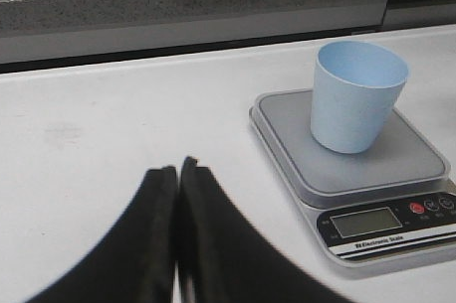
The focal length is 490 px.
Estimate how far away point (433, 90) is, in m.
0.59
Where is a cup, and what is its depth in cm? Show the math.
Location: (360, 76)
Edges: (322, 145), (373, 44)
Apparent span = √((373 - 322)² + (145 - 44)²) = 113 px
Physical span ≈ 10.2 cm
Distance = focal length × physical span / apparent span = 490 × 10.2 / 113 = 44.2 cm
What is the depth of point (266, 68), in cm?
62.9
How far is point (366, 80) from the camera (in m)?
0.45
